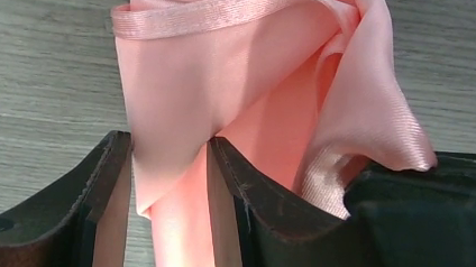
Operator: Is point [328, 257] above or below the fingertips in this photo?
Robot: below
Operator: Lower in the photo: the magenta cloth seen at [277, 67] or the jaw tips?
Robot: the jaw tips
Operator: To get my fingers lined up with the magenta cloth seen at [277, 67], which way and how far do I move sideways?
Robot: 0.034m to the right
